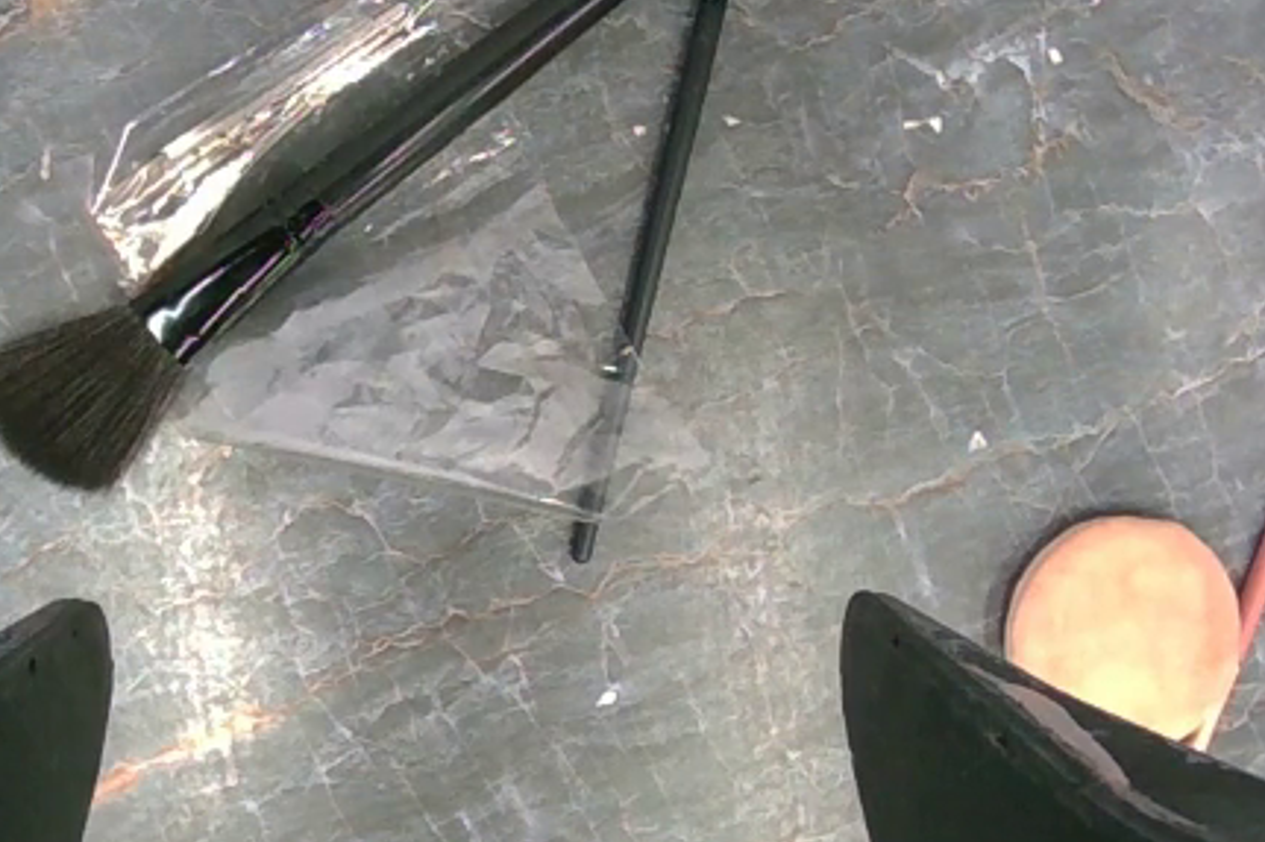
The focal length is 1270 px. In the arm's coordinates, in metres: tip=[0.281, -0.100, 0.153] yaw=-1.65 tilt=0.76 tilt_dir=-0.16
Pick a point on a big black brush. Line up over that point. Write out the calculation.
Big black brush: pixel (74, 388)
Spot straight below the gripper: (431, 471)
Offset right in the image ≈ -0.075 m
Offset up in the image ≈ 0.021 m
Image right, in the arm's axes = (cos(yaw), sin(yaw)) = (cos(-1.65), sin(-1.65)) = (-0.079, -0.997)
Image up, in the arm's axes = (-sin(yaw), cos(yaw)) = (0.997, -0.079)
Move = offset right * image right + offset up * image up = -0.075 * (-0.079, -0.997) + 0.021 * (0.997, -0.079) = (0.027, 0.073) m
New position = tip + move = (0.281, -0.100) + (0.027, 0.073) = (0.308, -0.027) m
Distance to move = sqrt(0.027^2 + 0.073^2) = 0.078 m
Lined up before the move (within 0.02 m)? 0.078 >= 0.02, so no
